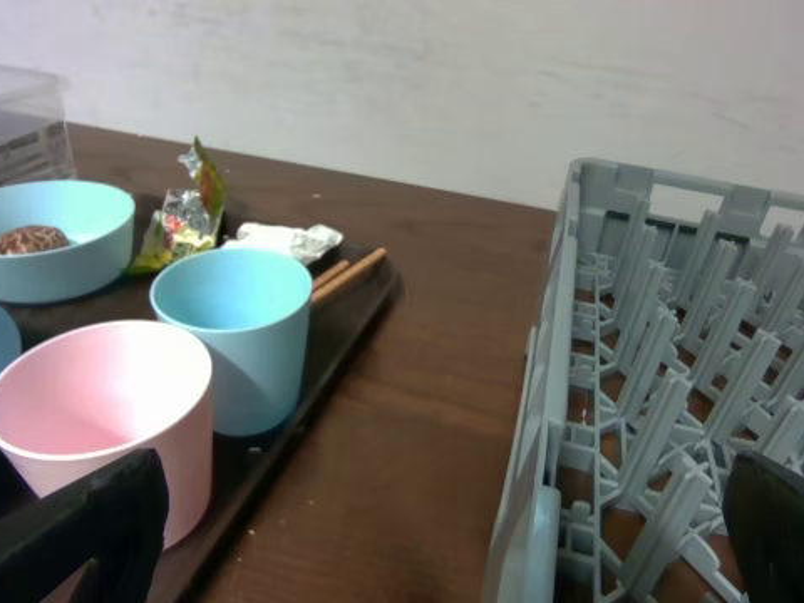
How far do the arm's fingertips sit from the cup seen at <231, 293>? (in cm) About 24.9 centimetres straight-line.
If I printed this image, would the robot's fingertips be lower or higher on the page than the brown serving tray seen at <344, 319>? The robot's fingertips are lower in the image.
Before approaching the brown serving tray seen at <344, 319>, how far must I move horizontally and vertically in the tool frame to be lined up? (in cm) It's 8.0 centimetres left and 10.7 centimetres down.
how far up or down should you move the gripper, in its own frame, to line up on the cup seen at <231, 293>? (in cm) It's 5.4 centimetres down.
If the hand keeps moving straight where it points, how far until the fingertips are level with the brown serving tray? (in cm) The brown serving tray is 28.2 centimetres ahead.
